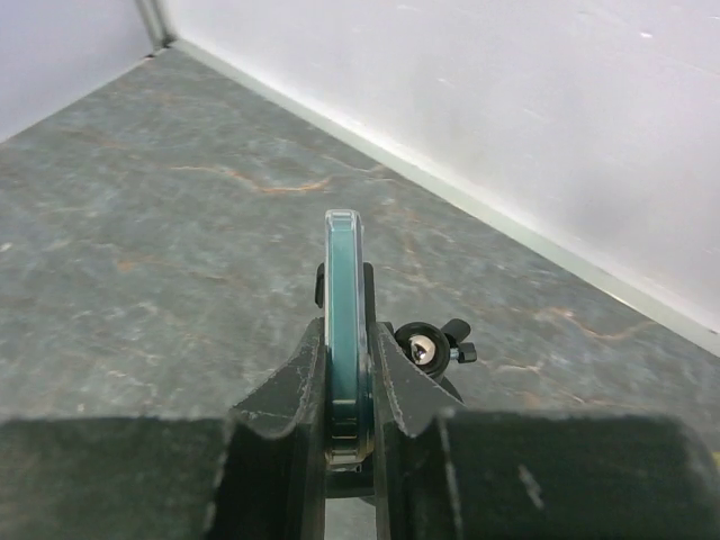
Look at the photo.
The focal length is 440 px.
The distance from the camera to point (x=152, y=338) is 38.2 centimeters.
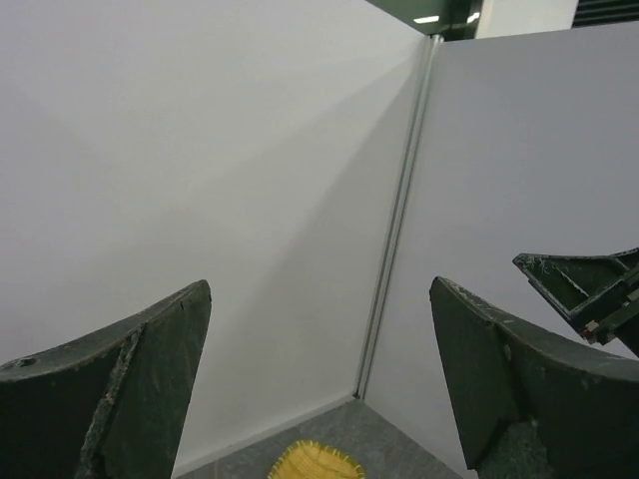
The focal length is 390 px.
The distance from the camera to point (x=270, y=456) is 80.8 centimeters.
